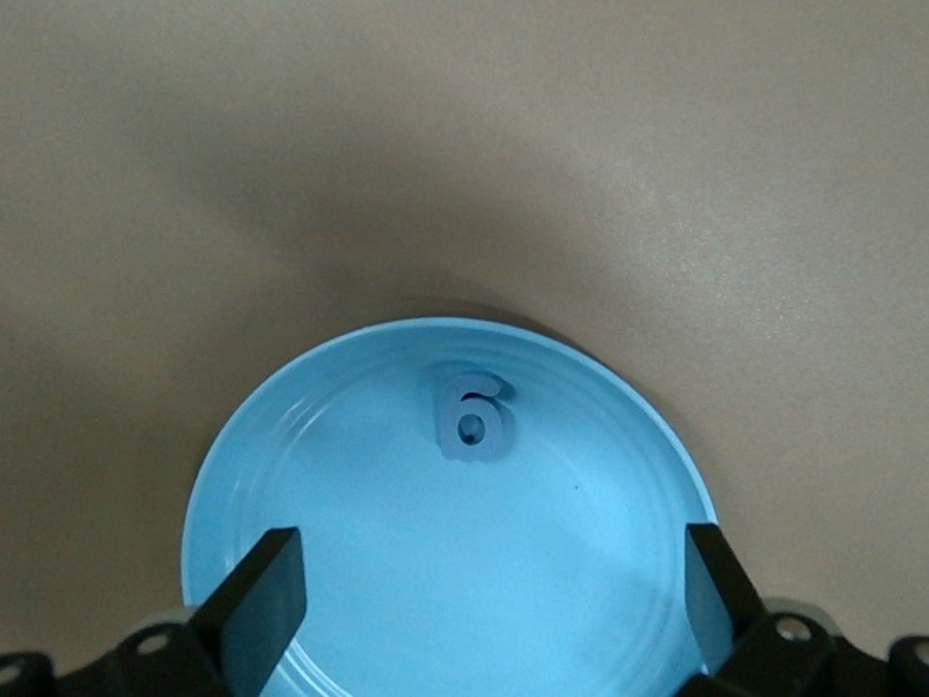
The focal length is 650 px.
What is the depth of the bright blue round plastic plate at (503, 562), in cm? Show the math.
Real span ≈ 18.6 cm
Edges: (189, 507), (712, 507)
Span in pixels = 712 - 189 = 523 px
Depth = focal length · real span / span in pixels = 650 · 18.6 / 523 = 23.1 cm
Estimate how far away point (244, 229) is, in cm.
24.2
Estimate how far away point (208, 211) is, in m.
0.242
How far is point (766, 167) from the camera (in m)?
0.232
